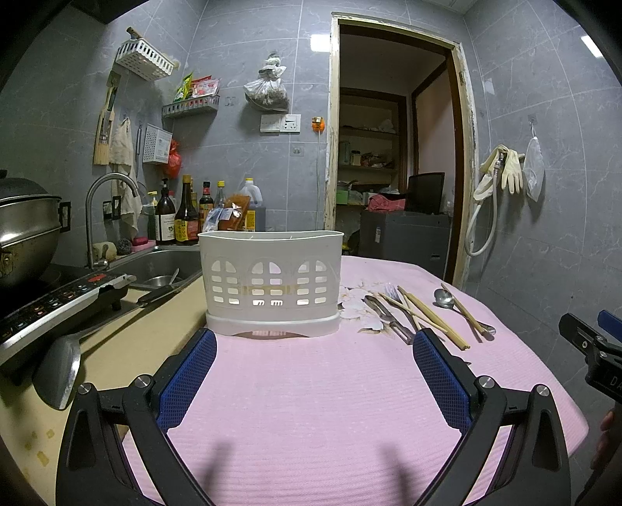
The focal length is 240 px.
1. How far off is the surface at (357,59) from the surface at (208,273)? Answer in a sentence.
The distance of the surface at (208,273) from the surface at (357,59) is about 2.459 metres.
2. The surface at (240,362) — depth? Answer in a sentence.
The surface at (240,362) sits 0.236 metres from the camera.
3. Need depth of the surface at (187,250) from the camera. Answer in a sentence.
In this image, the depth of the surface at (187,250) is roughly 0.756 metres.
